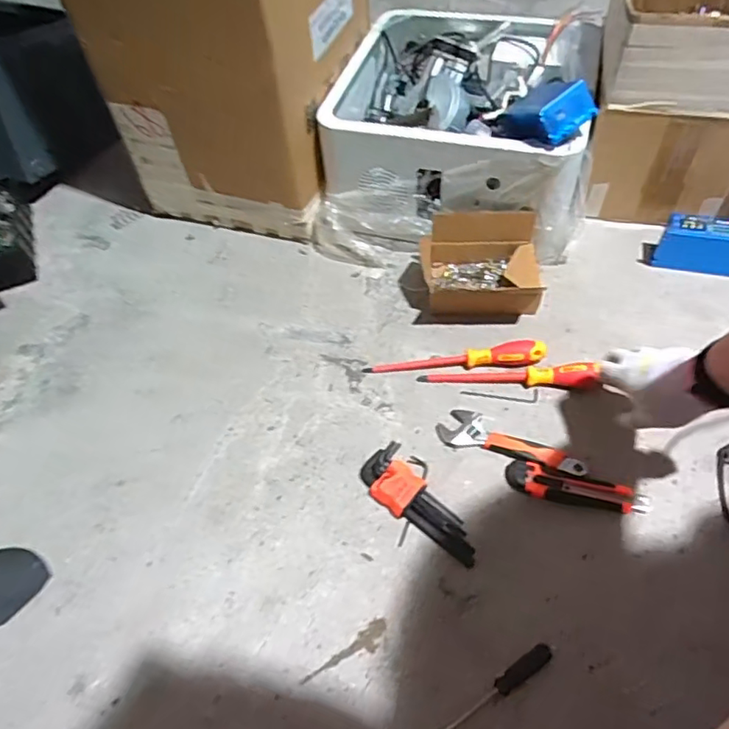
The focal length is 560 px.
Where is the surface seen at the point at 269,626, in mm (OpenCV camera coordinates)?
(-104, 287, 616)

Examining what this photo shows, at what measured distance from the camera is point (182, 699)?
0.581m

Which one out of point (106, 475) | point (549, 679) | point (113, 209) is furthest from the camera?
point (113, 209)

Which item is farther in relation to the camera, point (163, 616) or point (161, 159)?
point (161, 159)

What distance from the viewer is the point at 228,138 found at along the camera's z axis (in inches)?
32.34

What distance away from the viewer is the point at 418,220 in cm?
90.2

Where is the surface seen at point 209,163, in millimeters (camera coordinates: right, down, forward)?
(-240, -310, 869)

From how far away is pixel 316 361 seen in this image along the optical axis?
817 mm

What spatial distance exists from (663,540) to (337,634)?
1.250 ft

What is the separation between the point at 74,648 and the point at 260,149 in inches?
26.82

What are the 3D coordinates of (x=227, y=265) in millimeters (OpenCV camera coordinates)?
(-229, -165, 936)

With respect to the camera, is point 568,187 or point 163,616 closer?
point 163,616

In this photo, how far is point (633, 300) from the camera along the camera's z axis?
0.856 m

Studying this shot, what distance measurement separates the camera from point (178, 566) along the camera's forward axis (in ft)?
2.167

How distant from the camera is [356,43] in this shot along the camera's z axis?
0.940m

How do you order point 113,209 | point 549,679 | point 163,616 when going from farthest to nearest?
point 113,209 > point 163,616 > point 549,679

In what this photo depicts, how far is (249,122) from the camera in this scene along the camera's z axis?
79.1cm

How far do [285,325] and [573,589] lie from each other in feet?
1.738

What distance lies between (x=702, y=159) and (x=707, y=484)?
0.483 m

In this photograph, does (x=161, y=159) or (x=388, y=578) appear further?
(x=161, y=159)

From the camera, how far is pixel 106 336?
86.9 cm

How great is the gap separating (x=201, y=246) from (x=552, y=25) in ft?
2.261

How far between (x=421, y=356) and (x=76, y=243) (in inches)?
25.28
